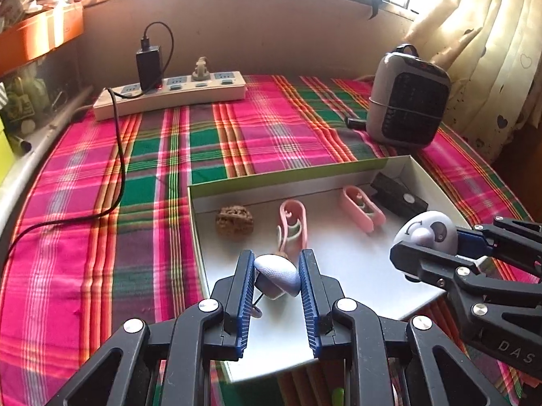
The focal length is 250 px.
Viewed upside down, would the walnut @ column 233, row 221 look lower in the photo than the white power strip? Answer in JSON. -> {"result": "no"}
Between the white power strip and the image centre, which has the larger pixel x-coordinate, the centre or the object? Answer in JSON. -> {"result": "the centre"}
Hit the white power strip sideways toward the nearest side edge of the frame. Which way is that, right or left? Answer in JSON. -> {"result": "left"}
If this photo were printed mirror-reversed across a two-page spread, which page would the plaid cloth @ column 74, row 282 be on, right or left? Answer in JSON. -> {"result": "right"}
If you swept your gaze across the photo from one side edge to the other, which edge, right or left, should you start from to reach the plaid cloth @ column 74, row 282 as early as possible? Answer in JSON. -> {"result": "left"}
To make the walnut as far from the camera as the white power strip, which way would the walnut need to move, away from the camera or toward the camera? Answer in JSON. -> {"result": "away from the camera"}
